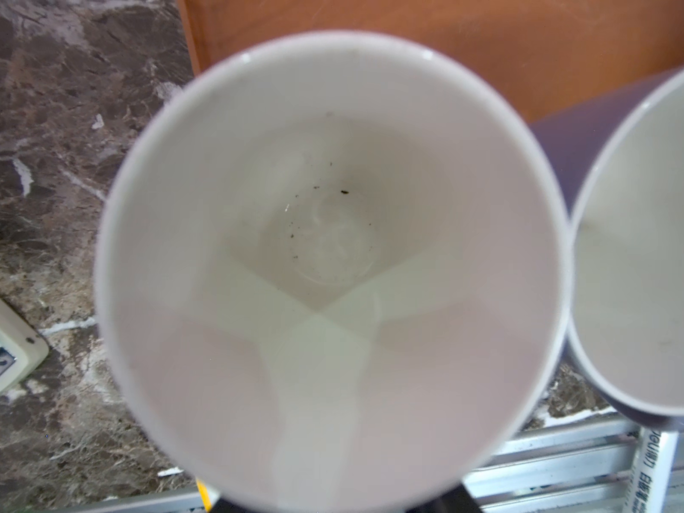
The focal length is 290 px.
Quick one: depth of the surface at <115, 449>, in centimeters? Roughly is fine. It's roughly 18 centimeters from the lens.
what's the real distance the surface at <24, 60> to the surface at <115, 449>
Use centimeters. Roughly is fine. That's roughly 20 centimeters.
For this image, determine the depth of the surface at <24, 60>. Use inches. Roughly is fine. The depth is 5 inches.
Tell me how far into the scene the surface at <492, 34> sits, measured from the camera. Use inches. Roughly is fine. 5 inches, roughly.
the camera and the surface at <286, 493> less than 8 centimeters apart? Yes.
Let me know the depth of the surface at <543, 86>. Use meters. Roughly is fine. It's 0.14 meters away.
